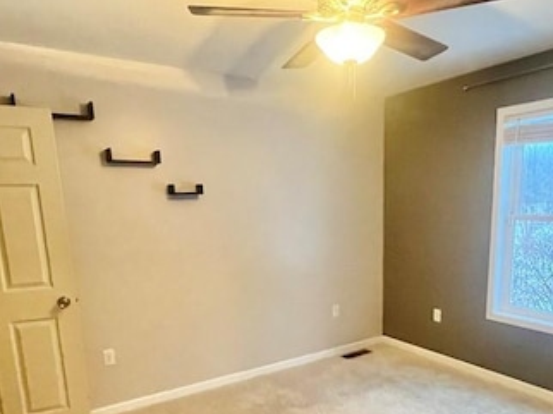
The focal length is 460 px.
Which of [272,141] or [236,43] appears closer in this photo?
[236,43]

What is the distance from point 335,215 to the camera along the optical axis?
4131 mm

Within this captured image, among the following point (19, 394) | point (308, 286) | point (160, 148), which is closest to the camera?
point (19, 394)

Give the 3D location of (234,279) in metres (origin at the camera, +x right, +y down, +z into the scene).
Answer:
(-0.32, 0.59, 3.64)

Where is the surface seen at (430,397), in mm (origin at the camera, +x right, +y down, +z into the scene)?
(1132, 1394, 3074)

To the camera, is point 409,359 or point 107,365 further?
point 409,359

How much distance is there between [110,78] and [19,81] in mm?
507

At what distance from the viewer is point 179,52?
3123mm

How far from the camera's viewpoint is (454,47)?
3021 millimetres

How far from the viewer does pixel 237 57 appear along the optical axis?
3.23m

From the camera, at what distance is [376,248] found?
4387 millimetres

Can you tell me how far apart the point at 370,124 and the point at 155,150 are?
1.99 meters

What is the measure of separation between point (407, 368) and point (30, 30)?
3447 mm

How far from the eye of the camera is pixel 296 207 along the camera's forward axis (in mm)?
3913

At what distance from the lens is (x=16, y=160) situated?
110 inches

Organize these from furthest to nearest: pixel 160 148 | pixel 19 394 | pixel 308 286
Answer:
pixel 308 286, pixel 160 148, pixel 19 394

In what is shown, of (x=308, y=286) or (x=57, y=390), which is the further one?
(x=308, y=286)

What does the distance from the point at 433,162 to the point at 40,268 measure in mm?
3021

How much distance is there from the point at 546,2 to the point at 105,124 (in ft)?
8.60

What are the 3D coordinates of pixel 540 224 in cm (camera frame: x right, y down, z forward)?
(190, 13, 316)

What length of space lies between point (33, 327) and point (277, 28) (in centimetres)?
225

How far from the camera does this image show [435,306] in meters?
3.85

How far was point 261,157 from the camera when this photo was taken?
376 cm
